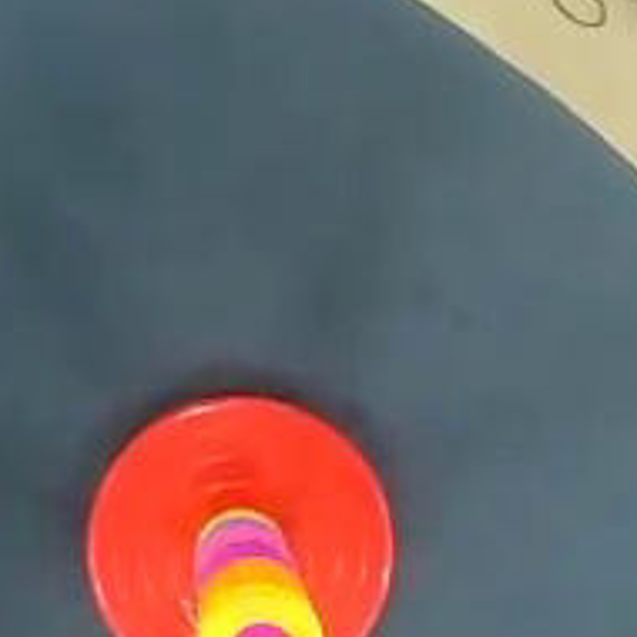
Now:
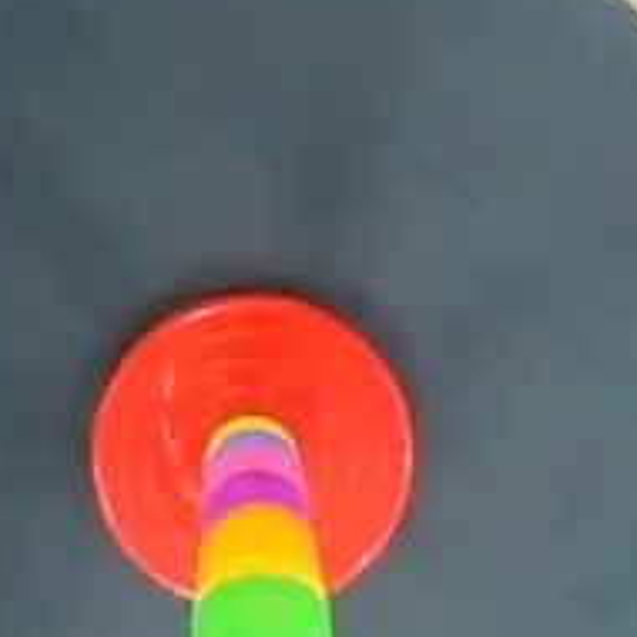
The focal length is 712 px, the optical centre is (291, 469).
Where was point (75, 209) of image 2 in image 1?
[98, 301]
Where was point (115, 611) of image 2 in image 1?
out of view
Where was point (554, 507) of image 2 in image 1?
[525, 620]
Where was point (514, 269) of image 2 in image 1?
[497, 393]
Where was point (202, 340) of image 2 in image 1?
[201, 435]
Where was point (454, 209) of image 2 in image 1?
[445, 334]
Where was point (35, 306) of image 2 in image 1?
[50, 387]
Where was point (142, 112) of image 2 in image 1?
[169, 219]
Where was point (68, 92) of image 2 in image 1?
[104, 192]
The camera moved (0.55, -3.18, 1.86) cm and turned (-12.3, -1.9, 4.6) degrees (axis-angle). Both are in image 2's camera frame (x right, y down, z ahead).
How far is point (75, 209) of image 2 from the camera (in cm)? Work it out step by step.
Match in image 1: (98, 301)
Lens distortion: too large to triangulate
Depth by eye ≈ 35.4 cm
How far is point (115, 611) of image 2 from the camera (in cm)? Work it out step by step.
Match in image 1: out of view, so can't triangulate
Depth by eye ≈ 40.3 cm
